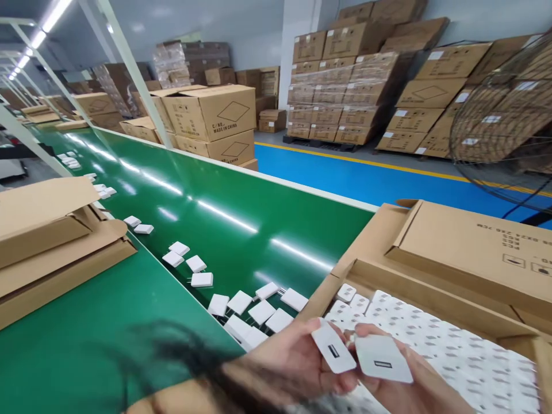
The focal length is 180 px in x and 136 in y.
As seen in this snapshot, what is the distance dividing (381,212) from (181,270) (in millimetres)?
630

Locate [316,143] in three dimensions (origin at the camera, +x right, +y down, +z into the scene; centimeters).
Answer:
(51.1, -114.3, 265.1)

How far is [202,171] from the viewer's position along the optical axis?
1.213 meters

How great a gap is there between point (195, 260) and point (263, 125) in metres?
3.349

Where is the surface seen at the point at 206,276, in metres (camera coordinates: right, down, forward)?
(-0.173, 0.228, 0.425)

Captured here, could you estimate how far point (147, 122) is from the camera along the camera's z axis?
1363mm

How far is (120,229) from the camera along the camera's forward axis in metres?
0.372

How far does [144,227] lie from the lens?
549mm

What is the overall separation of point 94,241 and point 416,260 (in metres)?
0.696

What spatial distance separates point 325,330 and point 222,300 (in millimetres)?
275

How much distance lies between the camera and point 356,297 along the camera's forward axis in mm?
380

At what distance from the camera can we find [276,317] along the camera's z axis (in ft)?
1.213

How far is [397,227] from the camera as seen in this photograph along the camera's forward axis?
1.934 ft

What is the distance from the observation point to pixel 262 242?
1.633m

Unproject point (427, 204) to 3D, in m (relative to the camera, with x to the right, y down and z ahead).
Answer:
(0.397, -0.007, 0.591)

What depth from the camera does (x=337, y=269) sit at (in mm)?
474
